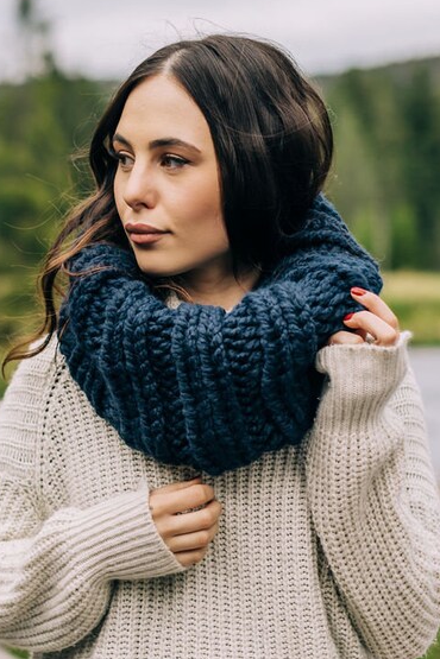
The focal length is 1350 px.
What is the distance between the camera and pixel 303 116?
167 centimetres

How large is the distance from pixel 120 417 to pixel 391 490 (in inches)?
12.6

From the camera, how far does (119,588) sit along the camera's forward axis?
1626mm

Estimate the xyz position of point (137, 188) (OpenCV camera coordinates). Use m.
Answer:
(-0.10, -0.17, 1.61)

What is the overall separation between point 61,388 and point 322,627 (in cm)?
42

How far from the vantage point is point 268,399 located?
148cm

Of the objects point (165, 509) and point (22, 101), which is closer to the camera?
point (165, 509)

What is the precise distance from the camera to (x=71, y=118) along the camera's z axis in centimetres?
4387

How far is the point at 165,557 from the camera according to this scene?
5.01 ft

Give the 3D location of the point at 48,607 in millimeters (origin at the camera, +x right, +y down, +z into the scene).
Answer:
(-203, 328, 1613)

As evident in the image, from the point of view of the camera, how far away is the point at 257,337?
1481 millimetres

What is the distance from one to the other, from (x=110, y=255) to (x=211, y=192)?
0.15 metres

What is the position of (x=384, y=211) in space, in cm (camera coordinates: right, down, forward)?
(753, -540, 6200)

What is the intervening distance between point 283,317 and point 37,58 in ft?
134

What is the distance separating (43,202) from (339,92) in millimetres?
38695

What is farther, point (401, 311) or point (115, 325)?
point (401, 311)

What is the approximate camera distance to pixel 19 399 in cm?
169

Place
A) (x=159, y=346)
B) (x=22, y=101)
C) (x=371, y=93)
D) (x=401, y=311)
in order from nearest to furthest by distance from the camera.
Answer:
(x=159, y=346) → (x=401, y=311) → (x=22, y=101) → (x=371, y=93)

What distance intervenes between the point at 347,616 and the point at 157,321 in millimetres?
420

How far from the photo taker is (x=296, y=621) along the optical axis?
1.57 metres

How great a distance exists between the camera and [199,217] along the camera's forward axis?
1.62 meters

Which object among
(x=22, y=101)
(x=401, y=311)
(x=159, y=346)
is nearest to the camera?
(x=159, y=346)

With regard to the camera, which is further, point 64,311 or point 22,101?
point 22,101
